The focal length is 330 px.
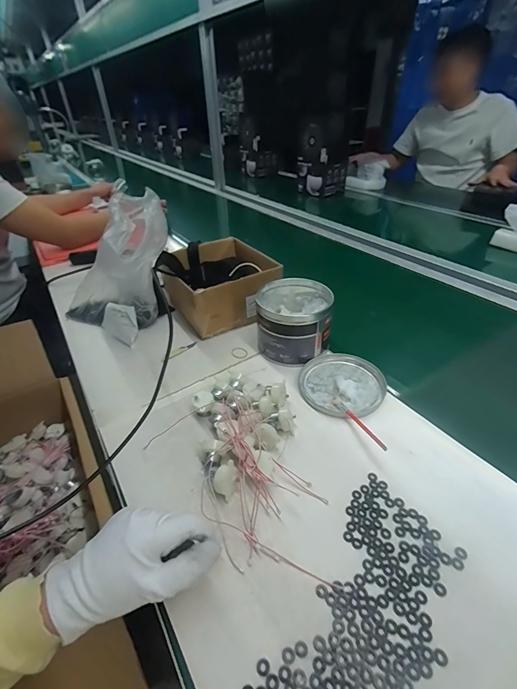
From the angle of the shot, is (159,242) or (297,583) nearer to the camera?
(297,583)

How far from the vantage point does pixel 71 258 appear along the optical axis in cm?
92.5

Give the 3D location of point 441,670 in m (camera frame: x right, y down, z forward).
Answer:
(0.145, 0.260, 0.262)

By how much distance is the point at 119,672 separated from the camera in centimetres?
36.0

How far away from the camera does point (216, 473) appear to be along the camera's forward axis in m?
0.376

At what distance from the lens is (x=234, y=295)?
1.984ft

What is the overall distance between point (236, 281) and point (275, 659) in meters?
0.496

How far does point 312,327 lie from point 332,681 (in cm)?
39.3

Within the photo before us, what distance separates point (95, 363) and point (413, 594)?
57.0cm

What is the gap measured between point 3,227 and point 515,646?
3.971 ft

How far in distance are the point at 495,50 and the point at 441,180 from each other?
109.5cm

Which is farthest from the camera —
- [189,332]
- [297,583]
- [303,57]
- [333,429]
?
[303,57]

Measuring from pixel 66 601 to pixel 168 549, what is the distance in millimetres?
86

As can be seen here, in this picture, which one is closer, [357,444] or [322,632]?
[322,632]

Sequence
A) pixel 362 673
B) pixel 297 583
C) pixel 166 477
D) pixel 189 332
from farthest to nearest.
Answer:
1. pixel 189 332
2. pixel 166 477
3. pixel 297 583
4. pixel 362 673

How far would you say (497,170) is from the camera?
126.3 centimetres

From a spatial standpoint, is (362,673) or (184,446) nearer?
(362,673)

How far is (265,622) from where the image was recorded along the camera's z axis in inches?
11.38

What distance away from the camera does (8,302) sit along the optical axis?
101.9cm

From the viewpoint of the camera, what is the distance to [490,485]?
1.230 ft

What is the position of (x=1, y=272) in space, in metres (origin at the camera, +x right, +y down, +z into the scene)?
(-0.775, -0.218, 0.989)

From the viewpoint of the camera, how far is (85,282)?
699mm

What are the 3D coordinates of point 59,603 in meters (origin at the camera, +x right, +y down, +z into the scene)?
(-0.161, 0.209, 0.265)
